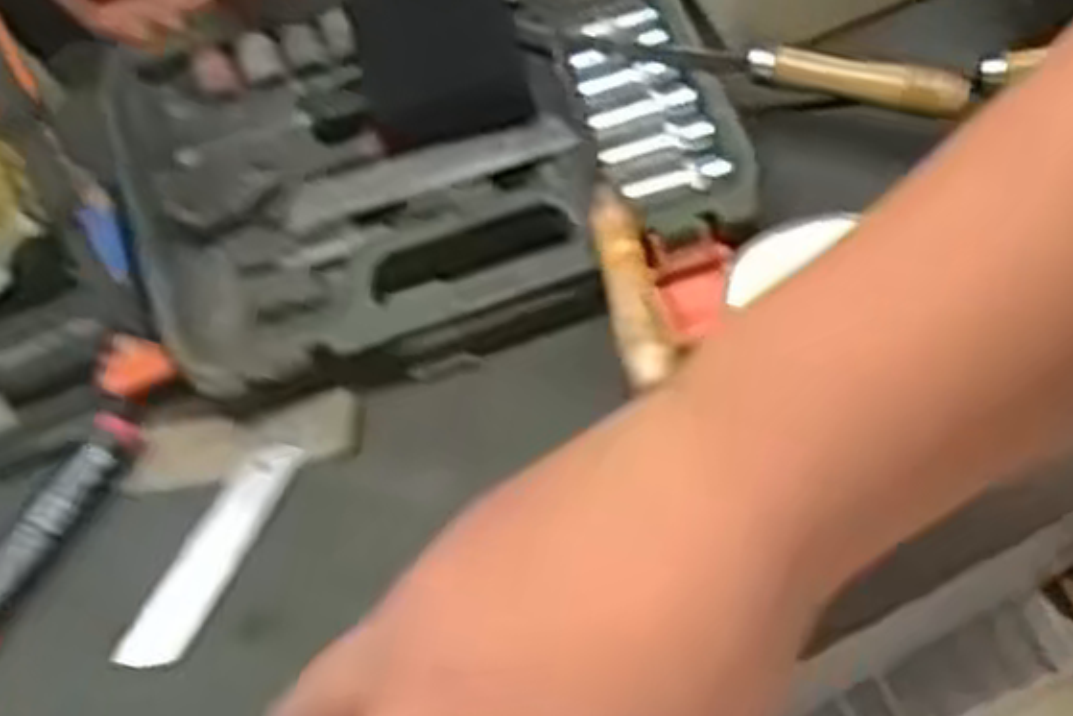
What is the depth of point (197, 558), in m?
0.58
